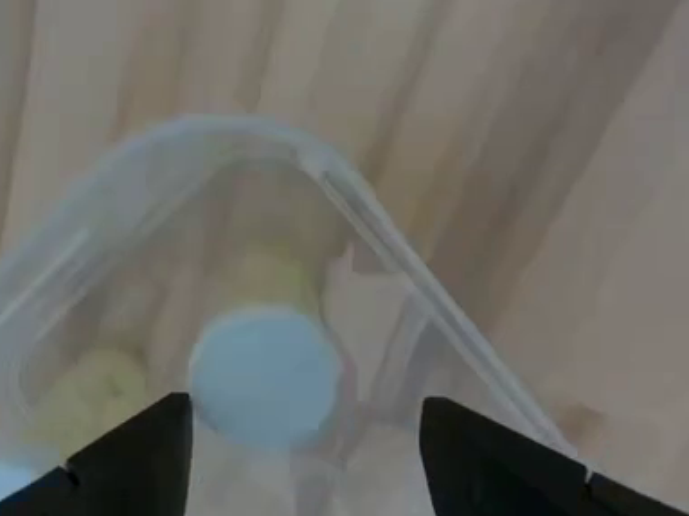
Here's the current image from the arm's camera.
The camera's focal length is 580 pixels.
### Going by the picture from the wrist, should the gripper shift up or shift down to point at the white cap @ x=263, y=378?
Up

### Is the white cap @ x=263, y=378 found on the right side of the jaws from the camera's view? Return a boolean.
False

